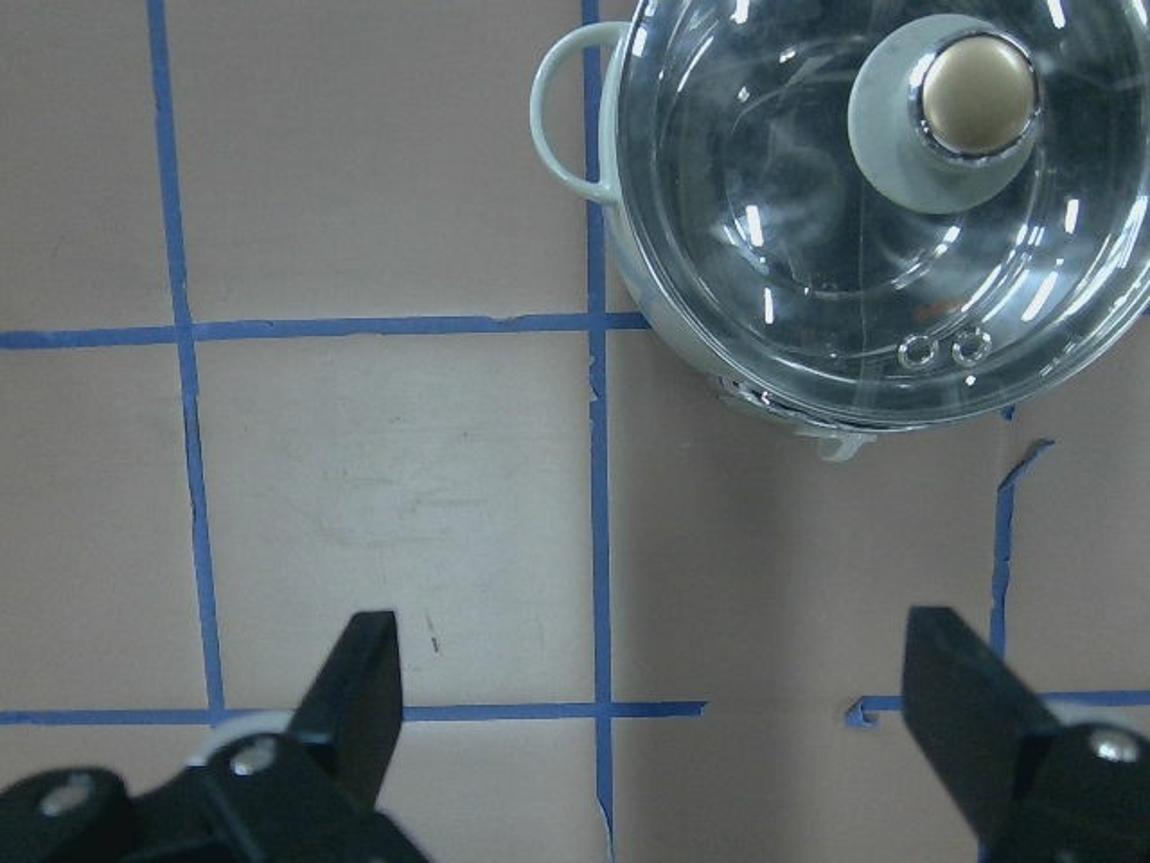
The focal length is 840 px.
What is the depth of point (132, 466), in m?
0.493
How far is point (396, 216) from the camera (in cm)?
47.3
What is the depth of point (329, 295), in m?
0.479
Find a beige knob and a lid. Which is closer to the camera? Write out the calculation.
Beige knob: pixel (980, 88), depth ≈ 27.5 cm
Lid: pixel (856, 268), depth ≈ 40.4 cm
Comparison: 27.5 < 40.4
Answer: beige knob
